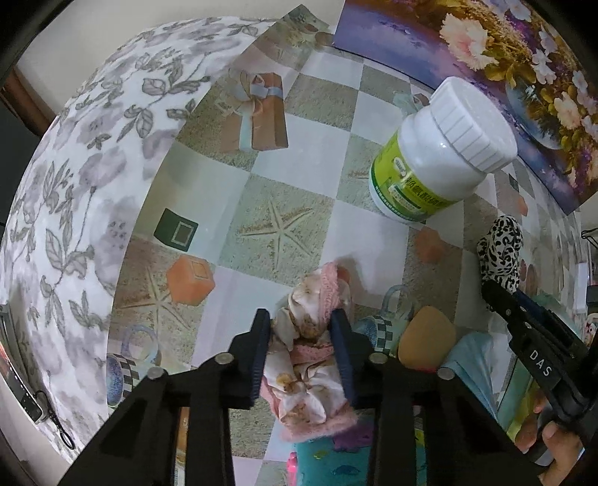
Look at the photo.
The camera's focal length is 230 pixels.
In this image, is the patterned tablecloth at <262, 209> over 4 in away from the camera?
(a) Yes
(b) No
a
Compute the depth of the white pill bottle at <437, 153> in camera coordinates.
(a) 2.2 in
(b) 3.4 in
b
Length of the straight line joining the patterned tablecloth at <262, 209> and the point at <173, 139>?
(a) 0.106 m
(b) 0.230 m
a
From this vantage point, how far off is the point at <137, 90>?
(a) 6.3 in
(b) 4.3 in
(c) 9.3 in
a
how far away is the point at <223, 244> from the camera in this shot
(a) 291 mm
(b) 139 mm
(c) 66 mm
b
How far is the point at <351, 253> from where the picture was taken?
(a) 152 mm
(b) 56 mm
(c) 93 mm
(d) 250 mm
a
